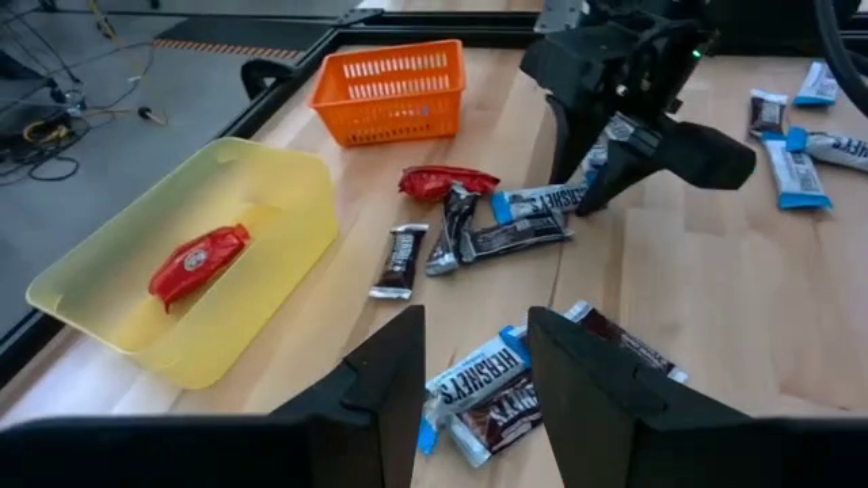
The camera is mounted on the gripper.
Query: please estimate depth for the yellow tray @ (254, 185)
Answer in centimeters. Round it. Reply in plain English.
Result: In this image, the depth of the yellow tray @ (254, 185) is roughly 40cm.
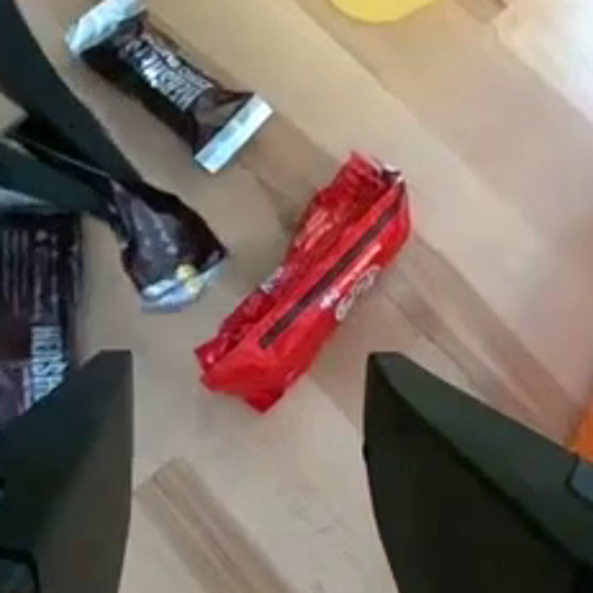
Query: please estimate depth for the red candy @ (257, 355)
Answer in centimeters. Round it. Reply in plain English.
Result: In this image, the depth of the red candy @ (257, 355) is roughly 23cm.
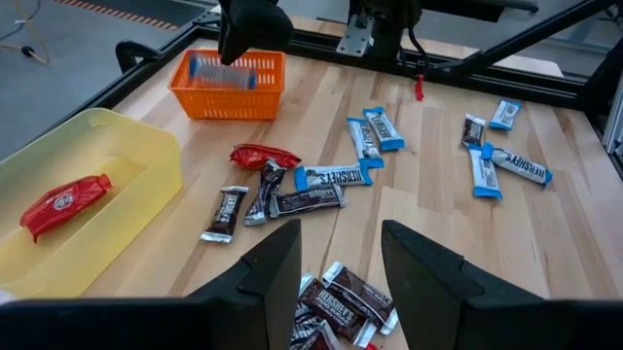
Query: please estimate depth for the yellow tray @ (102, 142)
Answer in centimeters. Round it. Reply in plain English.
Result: In this image, the depth of the yellow tray @ (102, 142) is roughly 37cm.
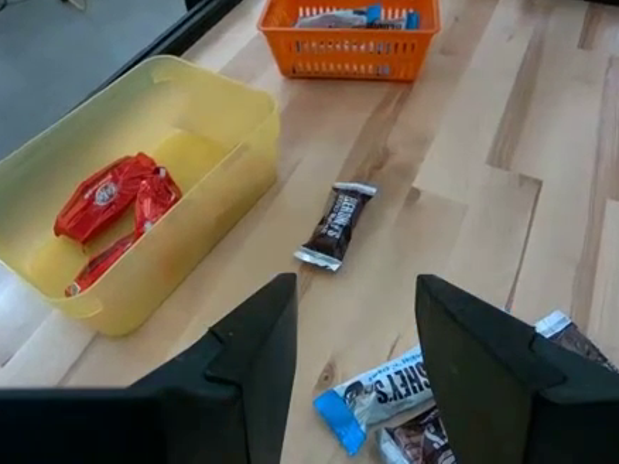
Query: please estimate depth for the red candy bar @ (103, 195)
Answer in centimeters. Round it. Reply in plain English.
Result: In this image, the depth of the red candy bar @ (103, 195) is roughly 32cm.
